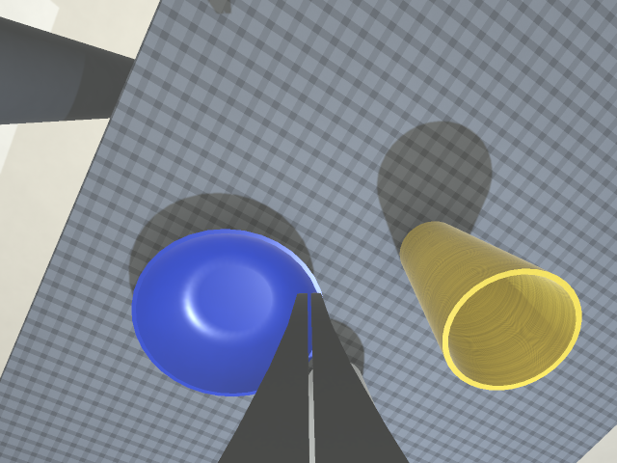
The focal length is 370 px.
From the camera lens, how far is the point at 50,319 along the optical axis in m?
0.29

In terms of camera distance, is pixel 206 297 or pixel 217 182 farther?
pixel 206 297

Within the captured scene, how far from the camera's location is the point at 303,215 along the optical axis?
27.2 centimetres

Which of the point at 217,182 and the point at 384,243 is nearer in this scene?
the point at 217,182

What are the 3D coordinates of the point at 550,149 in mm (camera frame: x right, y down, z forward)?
(176, -60, 266)

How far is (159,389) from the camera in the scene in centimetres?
31.6

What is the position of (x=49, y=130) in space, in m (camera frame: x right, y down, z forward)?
(-0.697, -0.271, 0.983)

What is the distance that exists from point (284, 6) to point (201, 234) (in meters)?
0.15

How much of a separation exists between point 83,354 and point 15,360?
5.5 centimetres

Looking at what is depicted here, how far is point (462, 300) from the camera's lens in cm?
17.5

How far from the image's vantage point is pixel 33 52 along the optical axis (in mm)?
309

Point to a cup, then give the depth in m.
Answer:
(498, 315), 0.231 m

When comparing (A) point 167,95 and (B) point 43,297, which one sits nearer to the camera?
(A) point 167,95

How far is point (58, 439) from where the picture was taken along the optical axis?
1.074 feet

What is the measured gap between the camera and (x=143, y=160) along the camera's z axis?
254 millimetres

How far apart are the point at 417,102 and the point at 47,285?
305mm

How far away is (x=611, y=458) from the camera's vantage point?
1493 mm

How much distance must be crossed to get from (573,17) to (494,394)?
1.001ft

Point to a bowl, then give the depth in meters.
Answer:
(219, 309), 0.289 meters
